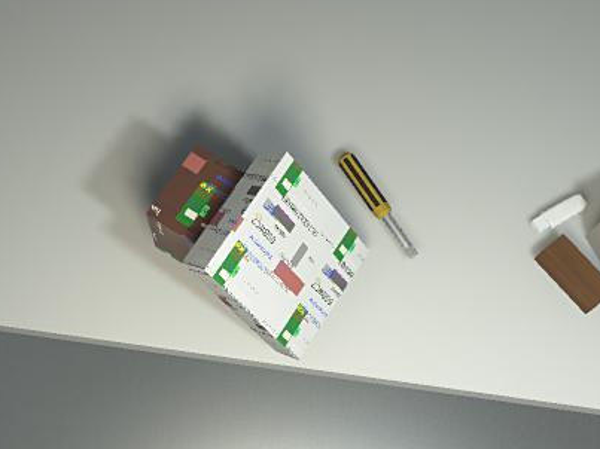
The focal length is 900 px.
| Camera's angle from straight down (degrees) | 20 |
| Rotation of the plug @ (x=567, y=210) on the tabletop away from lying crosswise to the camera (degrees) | 31 |
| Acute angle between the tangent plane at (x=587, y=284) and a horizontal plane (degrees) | 0 |
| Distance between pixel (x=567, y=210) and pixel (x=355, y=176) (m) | 0.199 |
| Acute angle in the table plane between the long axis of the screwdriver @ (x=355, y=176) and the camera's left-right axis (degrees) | 57 |
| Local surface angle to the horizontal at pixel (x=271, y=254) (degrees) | 47 |
